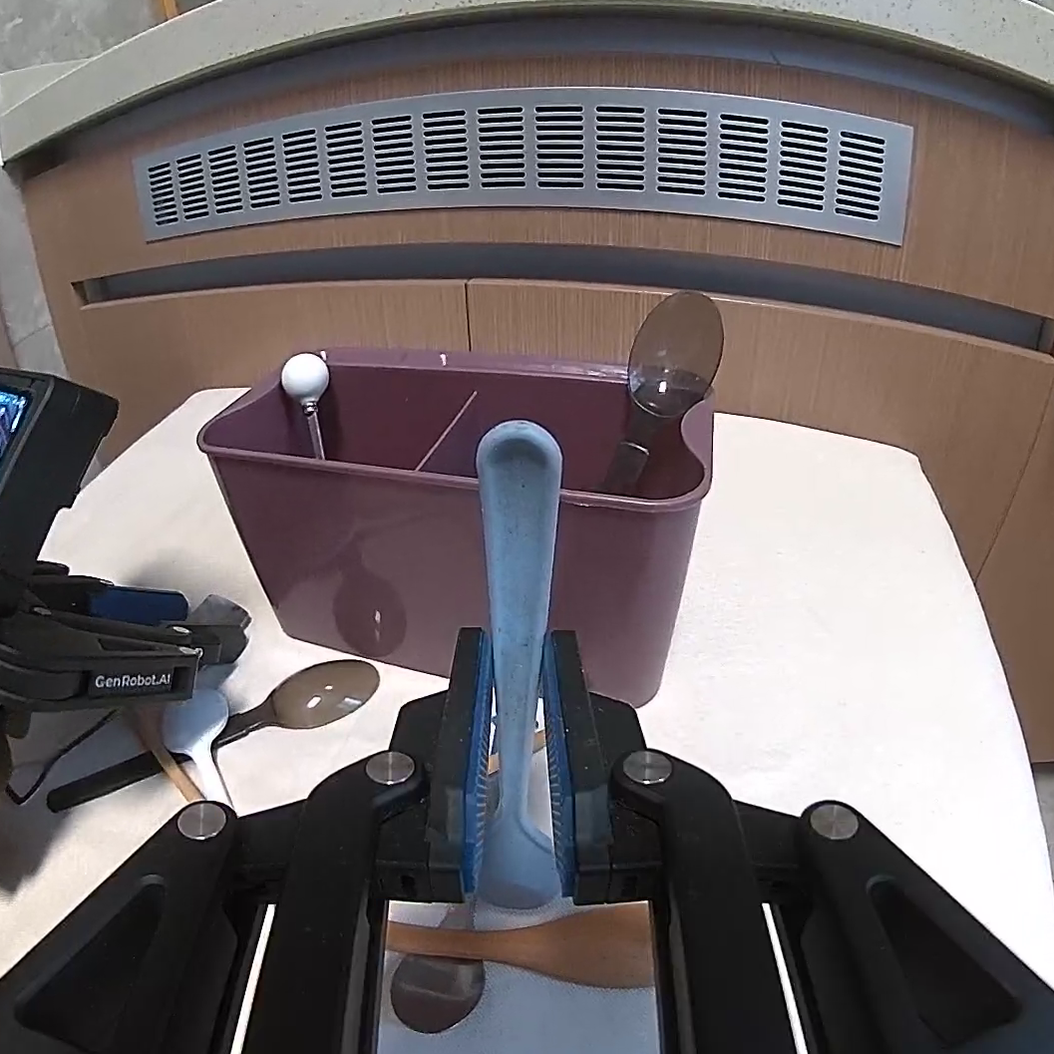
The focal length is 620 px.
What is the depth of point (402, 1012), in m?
0.135
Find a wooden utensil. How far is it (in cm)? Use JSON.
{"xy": [605, 945], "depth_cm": 15.1}
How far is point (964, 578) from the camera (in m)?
0.271
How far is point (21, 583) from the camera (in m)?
0.140
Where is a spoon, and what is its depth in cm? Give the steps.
Location: (677, 351)
Edge pixels: (627, 385), (696, 403)
Apparent size = sqrt((696 - 627)^2 + (403 - 385)^2) = 71 px
Physical size: about 2.6 cm
Depth = focal length * physical size / apparent size = 620 * 2.6 / 71 = 22.7 cm
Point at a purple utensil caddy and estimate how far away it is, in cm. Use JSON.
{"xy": [361, 544], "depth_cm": 21.4}
